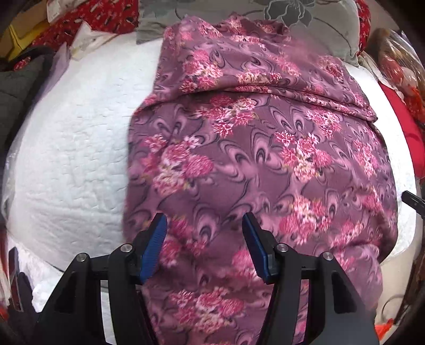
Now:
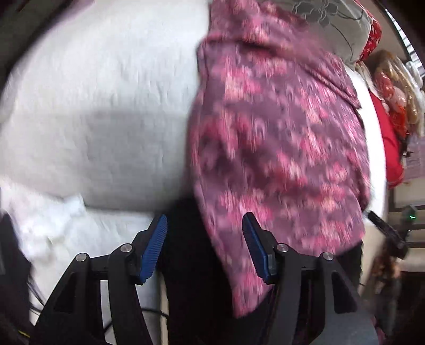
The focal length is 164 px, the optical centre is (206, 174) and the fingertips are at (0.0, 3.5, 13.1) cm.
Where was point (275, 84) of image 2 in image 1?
[237, 142]
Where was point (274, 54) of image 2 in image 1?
[237, 93]
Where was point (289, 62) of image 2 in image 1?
[260, 97]
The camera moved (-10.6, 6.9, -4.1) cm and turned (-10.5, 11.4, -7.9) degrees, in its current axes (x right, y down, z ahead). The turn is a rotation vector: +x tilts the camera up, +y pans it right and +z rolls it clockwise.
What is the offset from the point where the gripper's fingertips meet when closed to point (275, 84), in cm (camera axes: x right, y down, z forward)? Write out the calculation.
Same point in image 1: (237, 142)
Lens distortion: too large to triangulate
Depth by eye ≈ 18.9 cm
Right of the camera ≈ 9.7 cm
Down from the camera ≈ -12.6 cm
Offset = (right, down, depth) - fingertips = (9.7, -12.6, 18.9) - (0.0, 3.5, 13.1) = (9.7, -16.1, 5.8) cm
Between the fingers? no
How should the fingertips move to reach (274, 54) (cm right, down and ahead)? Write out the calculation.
Same point in image 1: (237, 93)
Lens distortion: too large to triangulate
Depth by eye ≈ 19.2 cm
Right of the camera ≈ 10.9 cm
Down from the camera ≈ -19.2 cm
Offset = (right, down, depth) - fingertips = (10.9, -19.2, 19.2) - (0.0, 3.5, 13.1) = (10.9, -22.7, 6.1) cm
Between the fingers? no
